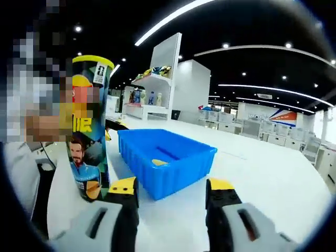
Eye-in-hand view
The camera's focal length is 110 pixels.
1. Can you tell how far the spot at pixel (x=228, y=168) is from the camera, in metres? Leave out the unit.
0.288
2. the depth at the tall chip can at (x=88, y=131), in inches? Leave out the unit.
3.9
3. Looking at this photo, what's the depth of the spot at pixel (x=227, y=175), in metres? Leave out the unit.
0.246
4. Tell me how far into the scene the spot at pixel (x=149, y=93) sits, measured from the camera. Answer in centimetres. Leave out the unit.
155.7
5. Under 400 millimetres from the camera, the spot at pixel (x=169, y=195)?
yep
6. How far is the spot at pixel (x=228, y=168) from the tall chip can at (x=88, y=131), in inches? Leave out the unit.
13.6
